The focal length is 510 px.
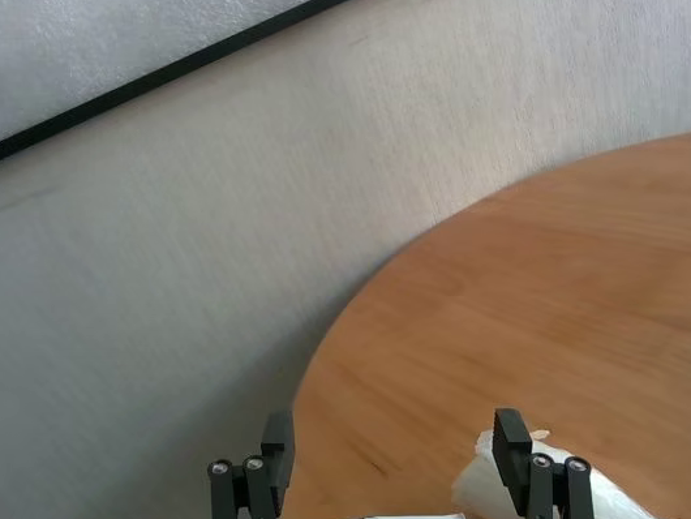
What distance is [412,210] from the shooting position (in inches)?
21.68

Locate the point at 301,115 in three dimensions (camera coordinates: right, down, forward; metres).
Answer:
(-0.040, -0.132, 0.479)

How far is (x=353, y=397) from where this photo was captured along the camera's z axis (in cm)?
38.3

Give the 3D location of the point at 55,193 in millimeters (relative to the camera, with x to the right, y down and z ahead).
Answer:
(-241, -54, 434)

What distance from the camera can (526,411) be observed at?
0.309m

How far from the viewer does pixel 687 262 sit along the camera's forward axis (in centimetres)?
36.2

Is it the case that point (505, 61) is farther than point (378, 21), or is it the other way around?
point (505, 61)

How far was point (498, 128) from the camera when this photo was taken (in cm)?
55.1

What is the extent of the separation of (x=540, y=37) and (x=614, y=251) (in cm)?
25.6

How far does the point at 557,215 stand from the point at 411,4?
0.239 metres

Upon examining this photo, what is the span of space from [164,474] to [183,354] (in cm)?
15.0

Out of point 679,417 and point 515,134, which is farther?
point 515,134

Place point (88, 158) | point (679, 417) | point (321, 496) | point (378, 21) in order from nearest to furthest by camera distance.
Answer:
point (679, 417), point (321, 496), point (88, 158), point (378, 21)

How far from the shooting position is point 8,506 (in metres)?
0.513

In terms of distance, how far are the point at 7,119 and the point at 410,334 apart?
0.347m

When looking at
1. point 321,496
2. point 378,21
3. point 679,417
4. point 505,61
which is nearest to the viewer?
point 679,417

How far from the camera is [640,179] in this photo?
478mm

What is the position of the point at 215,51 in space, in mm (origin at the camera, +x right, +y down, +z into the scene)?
(-102, -164, 412)

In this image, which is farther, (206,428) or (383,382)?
(206,428)

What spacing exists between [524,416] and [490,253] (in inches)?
7.78

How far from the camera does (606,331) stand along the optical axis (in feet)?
1.110

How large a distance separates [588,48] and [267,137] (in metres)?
0.363

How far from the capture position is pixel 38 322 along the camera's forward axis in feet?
1.523
